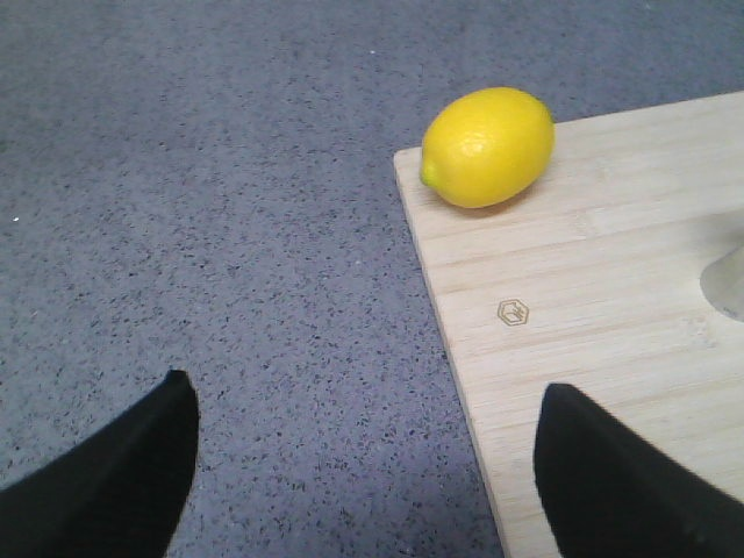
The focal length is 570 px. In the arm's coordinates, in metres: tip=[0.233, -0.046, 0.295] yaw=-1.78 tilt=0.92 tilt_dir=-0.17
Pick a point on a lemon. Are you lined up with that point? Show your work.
Lemon: at (486, 145)
Spot straight below the gripper: (378, 536)
Gap right in the picture ~ 0.059 m
Gap up in the picture ~ 0.187 m
Picture right, in the arm's axes = (cos(yaw), sin(yaw)) = (cos(-1.78), sin(-1.78)) = (-0.208, -0.978)
Picture up, in the arm's axes = (-sin(yaw), cos(yaw)) = (0.978, -0.208)
Move = gap right * picture right + gap up * picture up = 0.059 * (-0.208, -0.978) + 0.187 * (0.978, -0.208) = (0.171, -0.097) m
Target = tip + move = (0.233, -0.046) + (0.171, -0.097) = (0.404, -0.143) m
Length of the move = sqrt(0.171**2 + (-0.097)**2) = 0.197 m
Lined up (within 0.02 m)? 0.197 >= 0.02, so no
